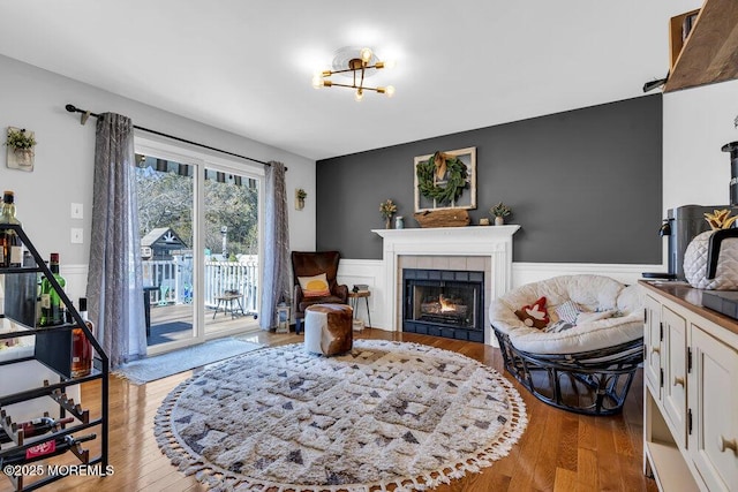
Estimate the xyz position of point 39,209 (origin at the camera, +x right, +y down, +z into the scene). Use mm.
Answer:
(-2634, -295, 2807)

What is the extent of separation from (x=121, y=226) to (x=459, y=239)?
3.53 m

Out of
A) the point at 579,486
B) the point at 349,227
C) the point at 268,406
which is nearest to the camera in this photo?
the point at 579,486

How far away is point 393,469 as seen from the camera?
169 centimetres

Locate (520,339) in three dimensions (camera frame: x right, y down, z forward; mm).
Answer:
(1112, 685, 2572)

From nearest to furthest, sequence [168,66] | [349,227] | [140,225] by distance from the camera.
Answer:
[168,66], [140,225], [349,227]

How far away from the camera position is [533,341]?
2.48 metres

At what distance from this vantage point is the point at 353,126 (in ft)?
13.6

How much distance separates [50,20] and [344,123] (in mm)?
2533

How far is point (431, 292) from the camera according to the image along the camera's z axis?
15.4ft

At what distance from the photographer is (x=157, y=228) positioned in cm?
376

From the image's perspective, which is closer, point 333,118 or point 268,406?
point 268,406

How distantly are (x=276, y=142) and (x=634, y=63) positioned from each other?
3882 millimetres

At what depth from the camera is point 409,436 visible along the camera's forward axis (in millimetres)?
1986

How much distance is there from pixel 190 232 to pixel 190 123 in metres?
1.21

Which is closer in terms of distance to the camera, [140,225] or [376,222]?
[140,225]

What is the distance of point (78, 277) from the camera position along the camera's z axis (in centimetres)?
302

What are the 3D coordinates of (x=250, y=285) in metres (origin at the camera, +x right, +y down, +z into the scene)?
(-1.63, 0.54, 4.84)

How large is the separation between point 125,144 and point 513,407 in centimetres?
393

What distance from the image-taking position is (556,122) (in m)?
3.77

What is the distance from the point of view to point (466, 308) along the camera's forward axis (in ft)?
14.5

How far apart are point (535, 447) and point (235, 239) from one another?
3.91 m

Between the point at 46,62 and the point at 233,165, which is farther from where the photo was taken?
the point at 233,165
